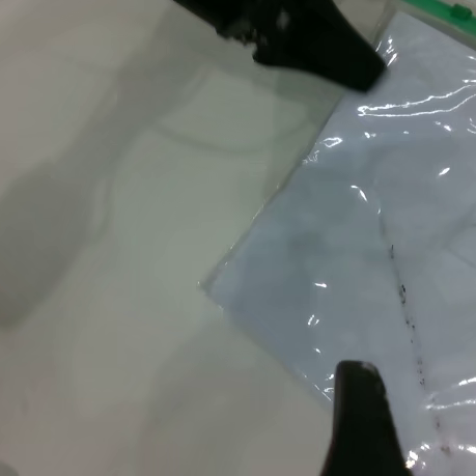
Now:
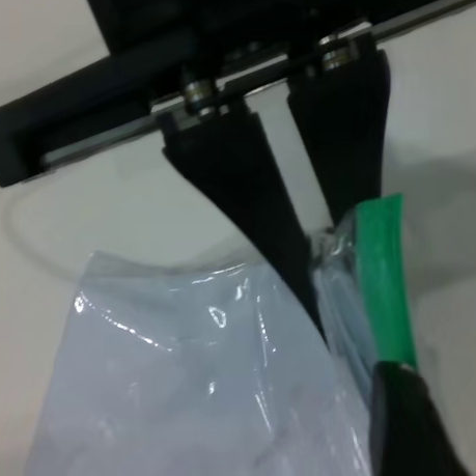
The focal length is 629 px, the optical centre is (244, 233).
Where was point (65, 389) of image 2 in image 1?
[242, 329]
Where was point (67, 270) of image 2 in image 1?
[205, 261]
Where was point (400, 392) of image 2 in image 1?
on the gripper
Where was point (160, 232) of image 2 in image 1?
[253, 210]
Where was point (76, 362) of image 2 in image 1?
[240, 311]
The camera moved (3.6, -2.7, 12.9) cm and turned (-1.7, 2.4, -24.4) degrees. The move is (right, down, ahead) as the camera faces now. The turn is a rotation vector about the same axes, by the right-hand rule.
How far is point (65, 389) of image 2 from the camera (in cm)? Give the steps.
Same point in image 1: (242, 329)
Lens distortion: small
Corrected for the turn = (242, 329) rotated by (1.7, -2.4, 24.4) degrees = (181, 296)
Disparity in x = 181 - 65 = 116 px
Pixels from centre = 181 - 244 = -63 px
Depth = (focal length * move right - pixels from centre * move ahead) / disparity = (629 * 3.6 - (-63) * 12.9) / 116 = (2264.4 - (-812.7)) / 116 = 3077.1 / 116 = 26.5 cm
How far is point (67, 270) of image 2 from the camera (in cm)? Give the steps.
Same point in image 1: (205, 261)
Lens distortion: small
Corrected for the turn = (205, 261) rotated by (1.7, -2.4, 24.4) degrees = (175, 219)
Disparity in x = 175 - 67 = 108 px
Pixels from centre = 175 - 244 = -69 px
Depth = (focal length * move right - pixels from centre * move ahead) / disparity = (629 * 3.6 - (-69) * 12.9) / 108 = (2264.4 - (-890.1)) / 108 = 3154.5 / 108 = 29.2 cm
